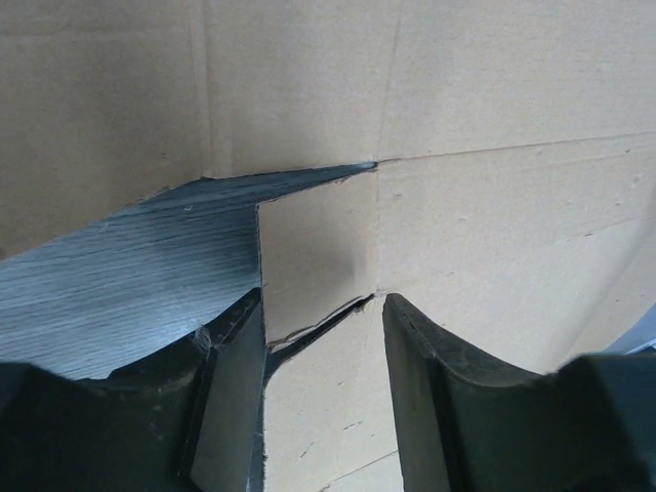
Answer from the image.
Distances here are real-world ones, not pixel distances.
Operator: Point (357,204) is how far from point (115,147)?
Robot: 8.3 cm.
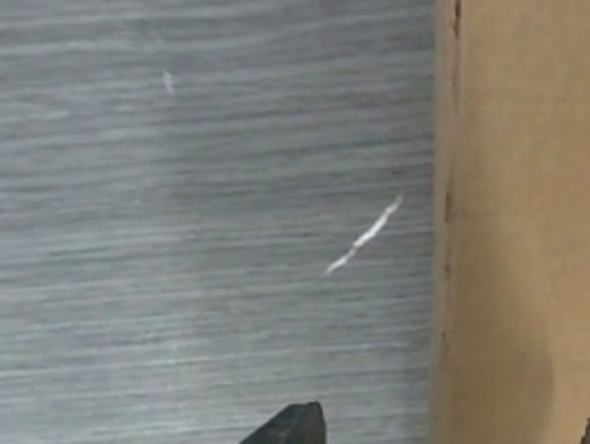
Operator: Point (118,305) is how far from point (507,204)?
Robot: 11.1 cm.
